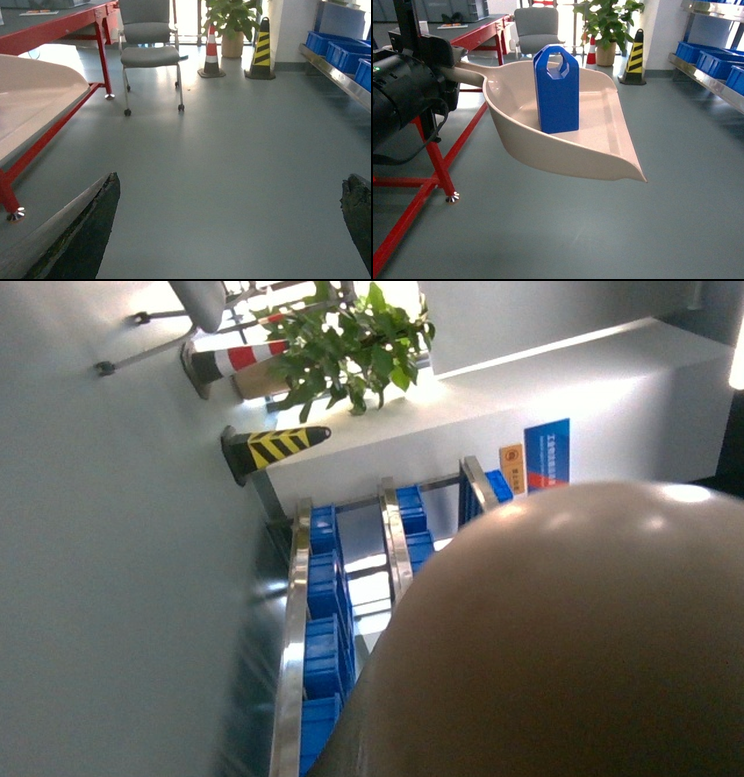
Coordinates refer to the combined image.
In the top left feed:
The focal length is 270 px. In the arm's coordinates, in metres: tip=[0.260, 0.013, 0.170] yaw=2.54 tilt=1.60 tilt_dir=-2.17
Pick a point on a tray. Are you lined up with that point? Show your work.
Tray: at (24, 100)
Spot straight below the gripper: (221, 275)
Error right in the picture: about -0.222 m
Error up in the picture: about 0.208 m
Picture right, in the arm's axes = (cos(yaw), sin(yaw)) = (cos(2.54), sin(2.54)) = (-0.824, 0.566)
Picture up, in the arm's axes = (-sin(yaw), cos(yaw)) = (-0.566, -0.824)
Move = error right * picture right + error up * picture up = -0.222 * (-0.824, 0.566) + 0.208 * (-0.566, -0.824) = (0.065, -0.297) m
Target = tip + move = (0.260, 0.013) + (0.065, -0.297) = (0.325, -0.284) m
Distance to move = sqrt(0.065^2 + (-0.297)^2) = 0.304 m
Lined up (within 0.02 m)? 0.304 >= 0.02, so no
